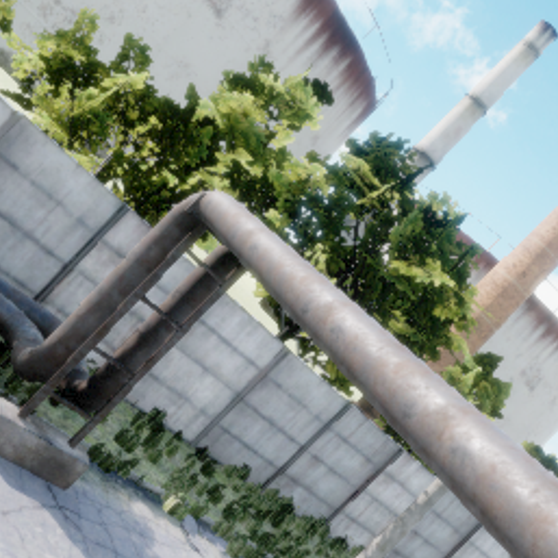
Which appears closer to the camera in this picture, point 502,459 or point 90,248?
point 502,459

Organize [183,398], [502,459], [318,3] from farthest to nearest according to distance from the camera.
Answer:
[318,3] → [183,398] → [502,459]

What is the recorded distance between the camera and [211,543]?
14.3 meters

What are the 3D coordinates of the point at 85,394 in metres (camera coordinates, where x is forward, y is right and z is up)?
(11.66, -3.24, -1.97)

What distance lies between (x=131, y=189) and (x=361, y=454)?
410 inches

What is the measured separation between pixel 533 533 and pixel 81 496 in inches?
364

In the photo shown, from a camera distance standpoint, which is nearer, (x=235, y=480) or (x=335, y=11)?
(x=235, y=480)

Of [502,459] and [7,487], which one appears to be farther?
[7,487]

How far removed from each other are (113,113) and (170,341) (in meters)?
8.91

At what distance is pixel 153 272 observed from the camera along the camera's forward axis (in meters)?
10.8

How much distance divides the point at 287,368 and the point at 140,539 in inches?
297

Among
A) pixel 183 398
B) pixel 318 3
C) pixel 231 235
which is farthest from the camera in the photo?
pixel 318 3

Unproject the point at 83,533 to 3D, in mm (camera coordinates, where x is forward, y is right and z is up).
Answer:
(10753, -3059, -4009)

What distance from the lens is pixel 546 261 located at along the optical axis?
65.3 meters

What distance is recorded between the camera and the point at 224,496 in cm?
1626

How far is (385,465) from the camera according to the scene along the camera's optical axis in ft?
70.3

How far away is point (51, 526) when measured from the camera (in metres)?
10.2

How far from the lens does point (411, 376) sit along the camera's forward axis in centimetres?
565

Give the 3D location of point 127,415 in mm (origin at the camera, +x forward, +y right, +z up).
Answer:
(16713, -3664, -3348)

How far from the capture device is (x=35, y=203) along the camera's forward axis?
49.0ft

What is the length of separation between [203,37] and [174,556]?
69.9 metres

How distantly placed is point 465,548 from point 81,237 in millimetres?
18044

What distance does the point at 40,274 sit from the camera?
15517 millimetres
